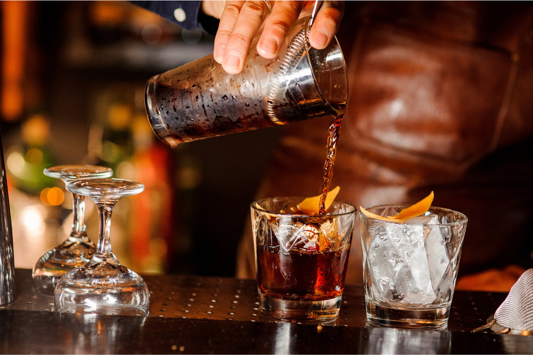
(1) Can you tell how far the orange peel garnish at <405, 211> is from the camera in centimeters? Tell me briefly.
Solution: About 68.4 cm.
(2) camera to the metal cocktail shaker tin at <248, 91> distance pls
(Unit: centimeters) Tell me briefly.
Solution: About 69.3 cm from the camera.
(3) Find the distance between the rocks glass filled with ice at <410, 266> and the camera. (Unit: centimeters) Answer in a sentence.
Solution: It's 64.0 cm away.
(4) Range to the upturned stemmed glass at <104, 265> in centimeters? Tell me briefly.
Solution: Somewhere near 65.5 cm.
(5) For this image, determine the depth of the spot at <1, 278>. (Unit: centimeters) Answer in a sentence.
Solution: The spot at <1, 278> sits about 67.0 cm away.
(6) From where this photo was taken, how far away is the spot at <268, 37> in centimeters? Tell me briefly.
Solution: Somewhere near 67.8 cm.
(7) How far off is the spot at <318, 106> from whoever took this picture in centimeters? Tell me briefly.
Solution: Maybe 68.1 cm.
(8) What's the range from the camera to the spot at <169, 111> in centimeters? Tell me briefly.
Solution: About 74.3 cm.
